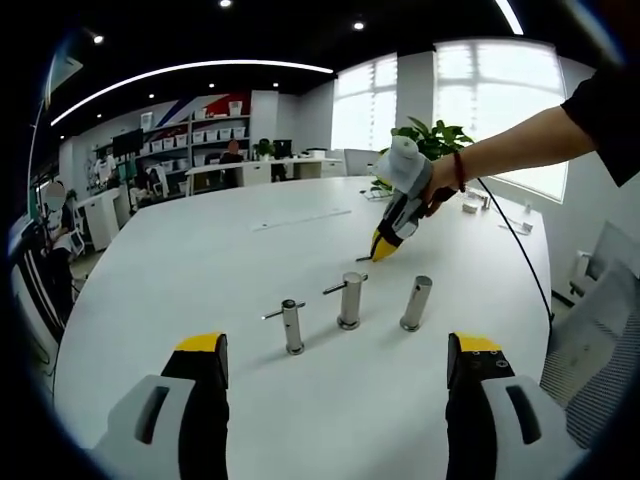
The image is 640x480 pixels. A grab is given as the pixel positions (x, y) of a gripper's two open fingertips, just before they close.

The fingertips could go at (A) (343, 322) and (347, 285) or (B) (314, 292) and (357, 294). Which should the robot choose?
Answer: A

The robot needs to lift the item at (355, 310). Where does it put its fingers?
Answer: [[330, 296], [373, 297]]

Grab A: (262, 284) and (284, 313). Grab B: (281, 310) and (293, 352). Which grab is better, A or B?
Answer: B

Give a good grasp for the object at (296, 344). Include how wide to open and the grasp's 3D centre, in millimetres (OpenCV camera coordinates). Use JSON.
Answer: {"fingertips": [[255, 325], [322, 333]], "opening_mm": 63, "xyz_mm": [-41, 78, 177]}

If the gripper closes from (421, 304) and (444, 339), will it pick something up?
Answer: No

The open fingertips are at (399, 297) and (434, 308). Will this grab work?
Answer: Yes

